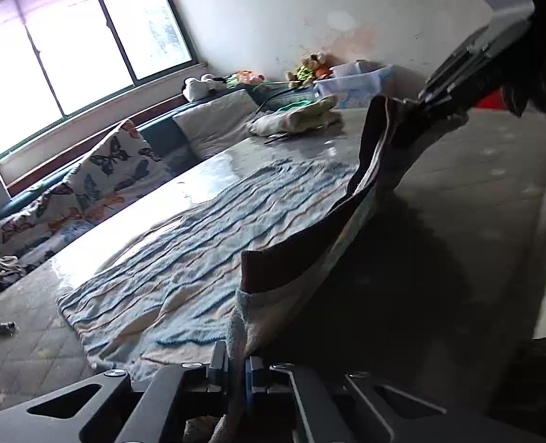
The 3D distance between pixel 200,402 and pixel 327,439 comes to 1.7 inches.
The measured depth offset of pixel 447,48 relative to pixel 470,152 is 46.8 inches.
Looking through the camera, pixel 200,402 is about 3.6 inches away.
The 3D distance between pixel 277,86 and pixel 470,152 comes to 89.5 inches.
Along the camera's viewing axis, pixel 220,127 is 90.8 inches out.
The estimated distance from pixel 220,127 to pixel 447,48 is 59.8 inches.
